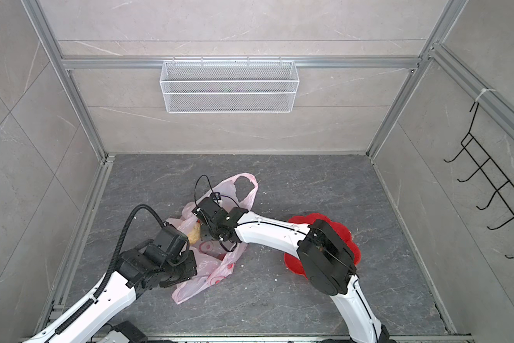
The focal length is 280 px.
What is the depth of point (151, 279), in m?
0.54
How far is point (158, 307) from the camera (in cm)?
83.4
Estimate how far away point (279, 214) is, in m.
1.04
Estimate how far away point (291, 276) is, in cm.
89.0
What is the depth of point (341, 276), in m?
0.55
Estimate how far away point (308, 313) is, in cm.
82.3
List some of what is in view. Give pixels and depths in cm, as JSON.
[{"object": "cream fake fruit", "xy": [195, 236], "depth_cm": 91.6}, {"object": "pink plastic bag", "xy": [216, 262], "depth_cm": 82.6}, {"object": "red flower-shaped bowl", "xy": [344, 232], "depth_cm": 95.1}]
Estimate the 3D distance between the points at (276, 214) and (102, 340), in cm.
66.4
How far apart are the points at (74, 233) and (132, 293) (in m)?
0.66
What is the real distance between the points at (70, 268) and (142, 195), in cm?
34.0
